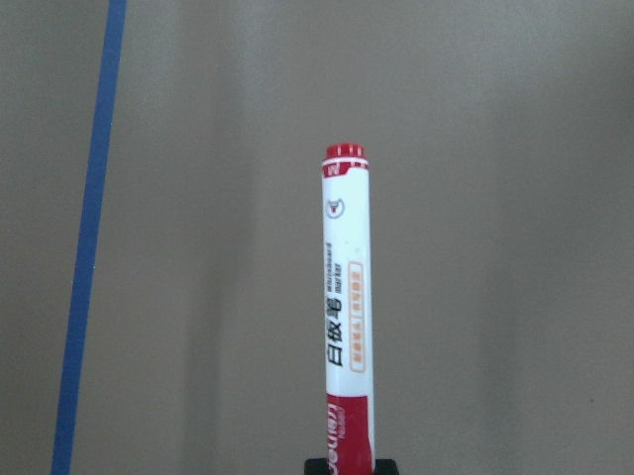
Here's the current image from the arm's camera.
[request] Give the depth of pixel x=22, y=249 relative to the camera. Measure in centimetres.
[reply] 25.0 cm
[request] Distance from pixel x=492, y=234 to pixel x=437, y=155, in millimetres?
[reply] 56 mm
